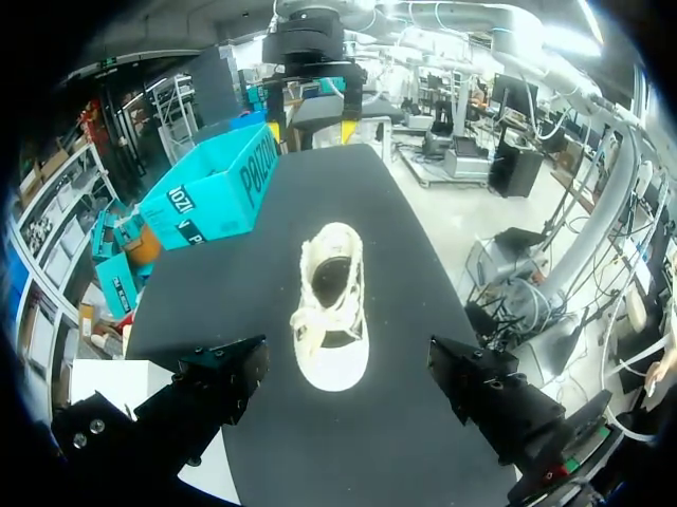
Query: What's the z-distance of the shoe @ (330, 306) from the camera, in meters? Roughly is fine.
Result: 0.27
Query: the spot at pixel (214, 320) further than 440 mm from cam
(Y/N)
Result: N
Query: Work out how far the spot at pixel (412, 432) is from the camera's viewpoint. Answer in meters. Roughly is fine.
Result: 0.21
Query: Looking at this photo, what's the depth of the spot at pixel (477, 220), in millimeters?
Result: 1557
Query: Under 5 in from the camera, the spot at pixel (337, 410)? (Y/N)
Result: N
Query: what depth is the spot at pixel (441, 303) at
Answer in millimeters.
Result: 329
